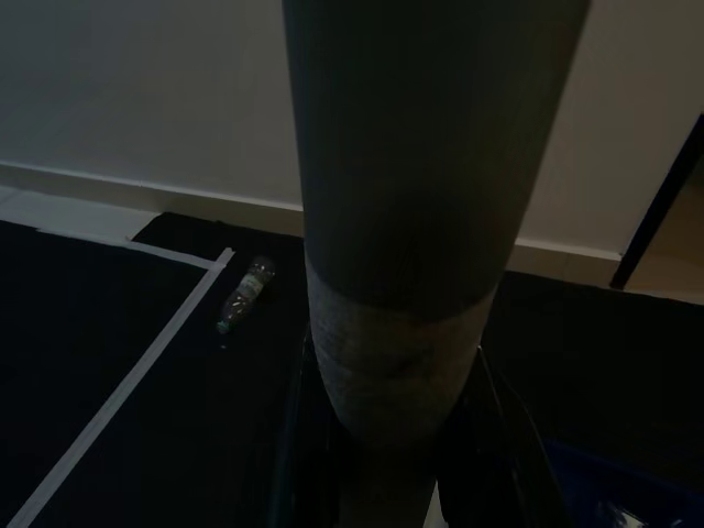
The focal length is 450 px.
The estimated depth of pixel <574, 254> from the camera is 88.7 centimeters.
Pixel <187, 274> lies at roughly 96.5 centimeters from the camera.
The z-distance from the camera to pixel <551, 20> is 4.3 centimeters.
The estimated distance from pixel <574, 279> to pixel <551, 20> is 98.5 centimeters.
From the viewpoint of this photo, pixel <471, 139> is 4.7 centimeters away.
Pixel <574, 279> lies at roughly 92.4 centimeters from the camera.
